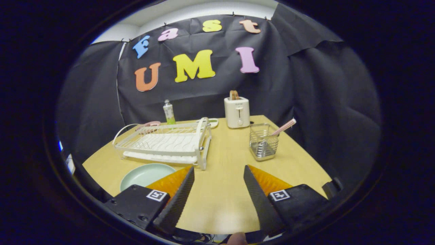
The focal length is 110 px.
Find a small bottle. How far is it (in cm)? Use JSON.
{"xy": [168, 112], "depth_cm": 62.0}
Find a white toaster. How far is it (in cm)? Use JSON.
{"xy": [237, 112], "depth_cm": 55.0}
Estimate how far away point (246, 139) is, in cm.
47.0
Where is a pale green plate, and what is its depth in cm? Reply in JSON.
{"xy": [144, 175], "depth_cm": 24.0}
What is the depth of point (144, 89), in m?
0.78
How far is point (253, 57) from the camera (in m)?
0.72
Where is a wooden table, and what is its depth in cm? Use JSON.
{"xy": [224, 190], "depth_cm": 21.0}
